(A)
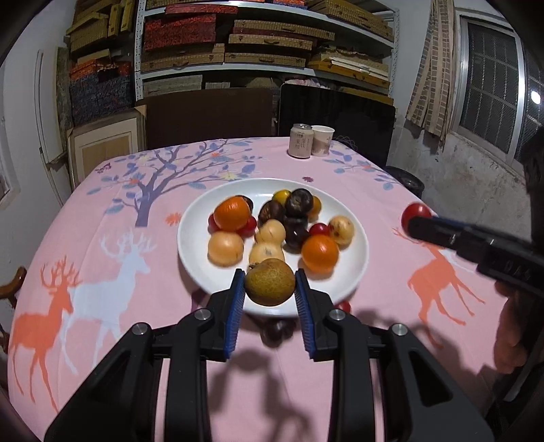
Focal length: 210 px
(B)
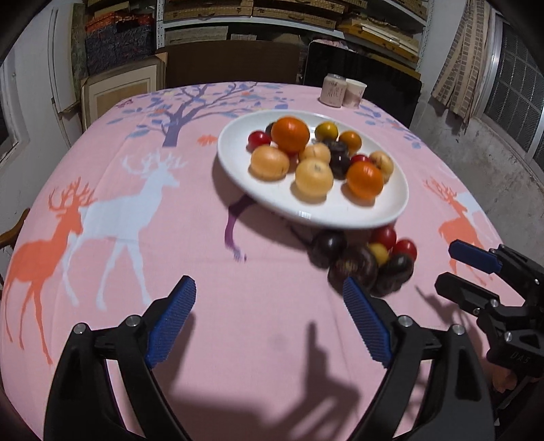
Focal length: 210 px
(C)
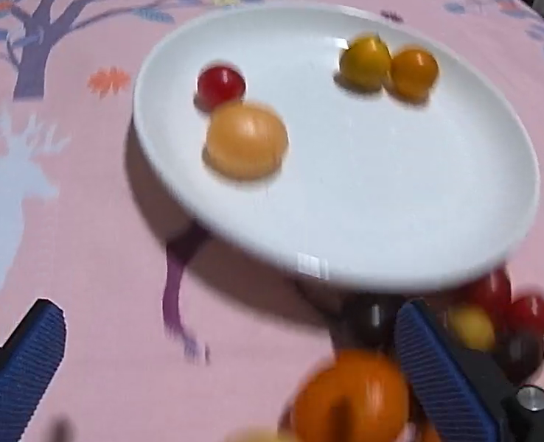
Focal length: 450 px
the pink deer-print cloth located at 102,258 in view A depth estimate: 23.3 cm.
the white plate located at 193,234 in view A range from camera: 26.7 cm.
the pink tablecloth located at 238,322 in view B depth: 14.2 cm.
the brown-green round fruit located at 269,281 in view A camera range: 11.2 cm.
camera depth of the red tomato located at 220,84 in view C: 26.3 cm.
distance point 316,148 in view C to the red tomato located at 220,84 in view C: 6.9 cm.
